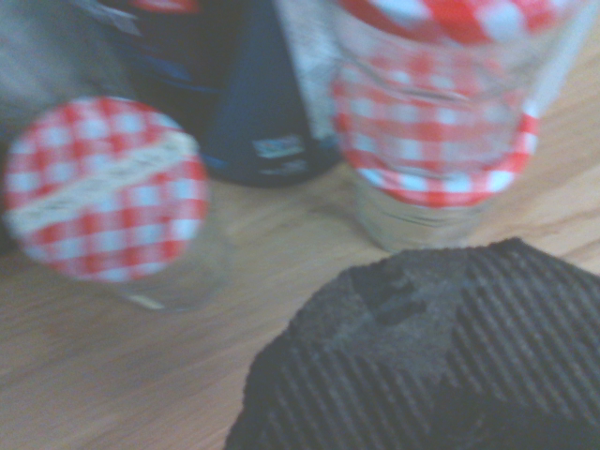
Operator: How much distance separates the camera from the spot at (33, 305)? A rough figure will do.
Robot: approximately 11 in
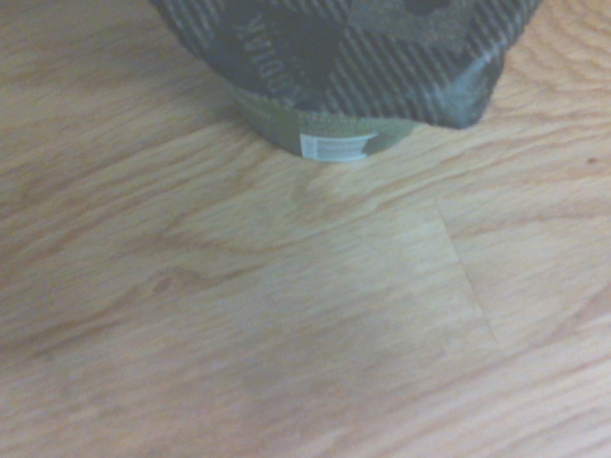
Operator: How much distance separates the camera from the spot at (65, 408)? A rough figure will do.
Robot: approximately 8 in
